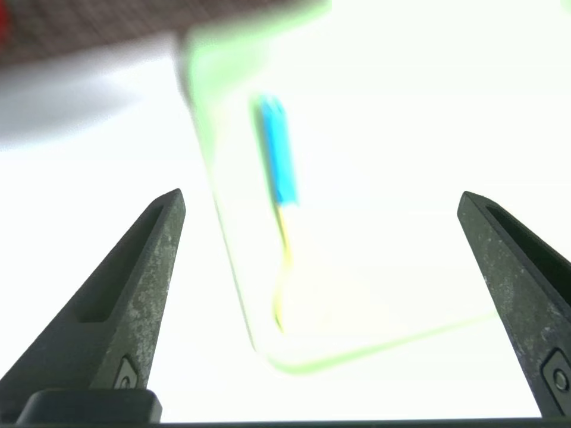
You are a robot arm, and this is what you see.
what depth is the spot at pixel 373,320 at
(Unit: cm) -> Roughly 30.8 cm.
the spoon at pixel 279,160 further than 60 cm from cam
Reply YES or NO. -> NO
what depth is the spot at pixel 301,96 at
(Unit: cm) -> 28.3 cm, roughly.
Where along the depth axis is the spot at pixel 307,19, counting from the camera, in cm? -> About 27.7 cm.
